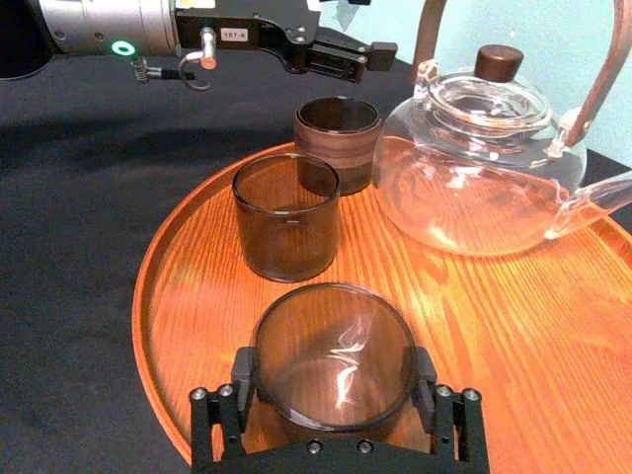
<question>Which one is less deep in the scene, the point at (387,64) or the point at (540,19)?</question>
<answer>point at (387,64)</answer>
<question>distance the point at (540,19) and the point at (331,440)
Measure in millimetres. Digits only.</question>
<answer>491</answer>
<question>Quick one: depth of the point at (54,421) in millimetres? Digits only.</question>
<answer>192</answer>
<question>Checking: how far is the point at (220,234) from my camera right now in millimetres? Digits only.</question>
<answer>292</answer>
<question>Quick one: depth of the point at (331,440) in millimetres? Digits only.</question>
<answer>124</answer>
<question>If I'm looking through this camera, how far away is the point at (384,349) in millimetres? Digits only.</question>
<answer>184</answer>
<question>distance from camera to the point at (57,158) in millimetres? Digits only.</question>
<answer>378</answer>
